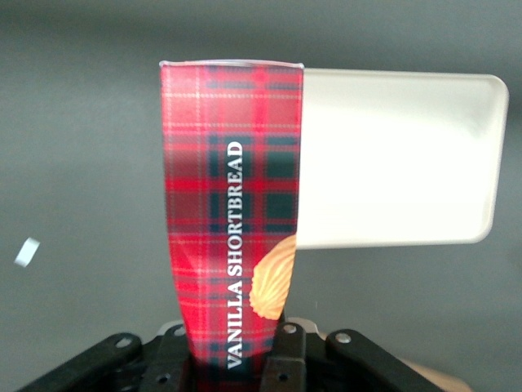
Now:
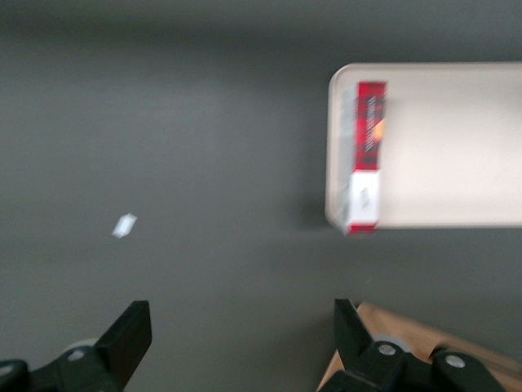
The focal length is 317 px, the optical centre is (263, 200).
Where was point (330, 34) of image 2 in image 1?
[264, 34]
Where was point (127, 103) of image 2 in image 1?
[21, 105]
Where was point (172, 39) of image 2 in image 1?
[77, 31]
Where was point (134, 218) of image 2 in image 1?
[37, 244]
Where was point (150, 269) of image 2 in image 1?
[58, 304]
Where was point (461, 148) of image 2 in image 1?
[405, 161]
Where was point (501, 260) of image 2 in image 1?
[446, 277]
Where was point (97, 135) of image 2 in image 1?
out of view
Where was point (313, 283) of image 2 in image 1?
hidden
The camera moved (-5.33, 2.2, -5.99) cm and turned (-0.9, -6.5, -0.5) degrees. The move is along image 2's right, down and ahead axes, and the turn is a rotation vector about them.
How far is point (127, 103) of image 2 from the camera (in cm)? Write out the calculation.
In image 1: (21, 105)
Lens distortion: small
Without the rotation = (21, 105) rotated by (0.9, 6.5, 0.5) degrees = (73, 105)
Disparity in x = 73 - 127 = -54 px
Pixels from centre = 73 - 263 = -190 px
Depth = (focal length * move right - pixels from centre * move ahead) / disparity = (317 * (-5.33) - (-190) * (-5.99)) / (-54) = (-1689.61 - 1138.1) / (-54) = -2827.71 / (-54) = 52.4 cm
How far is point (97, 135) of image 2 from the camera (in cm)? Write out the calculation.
In image 1: out of view, so can't triangulate
Depth ~ 53.1 cm
